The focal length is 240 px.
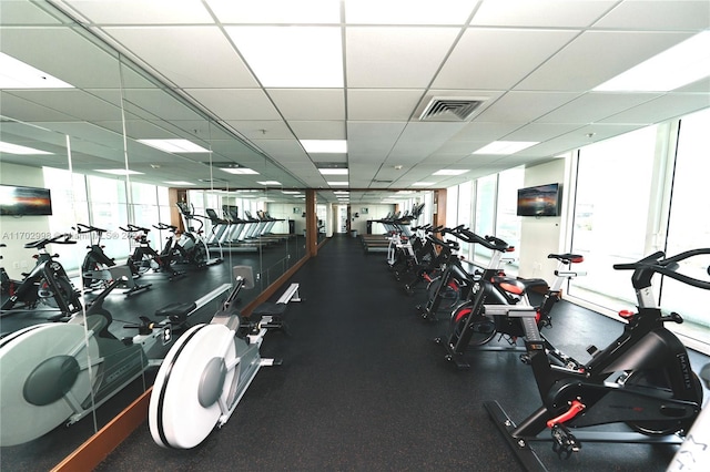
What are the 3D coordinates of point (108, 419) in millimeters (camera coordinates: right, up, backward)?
(-1730, -1287, -1715)

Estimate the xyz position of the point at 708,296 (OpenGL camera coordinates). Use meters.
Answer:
(6.34, -1.08, -4.39)

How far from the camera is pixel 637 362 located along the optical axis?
1.50 metres

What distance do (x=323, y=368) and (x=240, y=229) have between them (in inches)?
223

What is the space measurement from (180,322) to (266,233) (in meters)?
8.15

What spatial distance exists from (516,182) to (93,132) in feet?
27.7

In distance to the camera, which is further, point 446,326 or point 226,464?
point 446,326

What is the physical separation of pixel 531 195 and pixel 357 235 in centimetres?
1351

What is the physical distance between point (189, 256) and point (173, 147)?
2952 mm

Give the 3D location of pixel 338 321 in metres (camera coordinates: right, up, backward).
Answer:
(-0.24, -1.26, -3.58)

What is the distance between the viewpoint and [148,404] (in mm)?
1939

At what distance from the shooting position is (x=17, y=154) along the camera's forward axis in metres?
1.35

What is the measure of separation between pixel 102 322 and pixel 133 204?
1140 mm

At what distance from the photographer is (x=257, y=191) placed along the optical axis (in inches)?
234

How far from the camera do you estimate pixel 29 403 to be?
139 cm

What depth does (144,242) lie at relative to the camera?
8.91ft

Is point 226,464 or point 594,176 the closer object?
point 226,464

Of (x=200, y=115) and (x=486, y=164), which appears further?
(x=486, y=164)

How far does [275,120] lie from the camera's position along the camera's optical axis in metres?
2.88

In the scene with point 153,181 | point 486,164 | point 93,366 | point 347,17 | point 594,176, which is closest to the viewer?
point 347,17

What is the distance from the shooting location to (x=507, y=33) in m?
1.54

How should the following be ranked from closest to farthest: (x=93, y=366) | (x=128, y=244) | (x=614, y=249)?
(x=93, y=366)
(x=128, y=244)
(x=614, y=249)

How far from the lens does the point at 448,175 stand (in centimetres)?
672
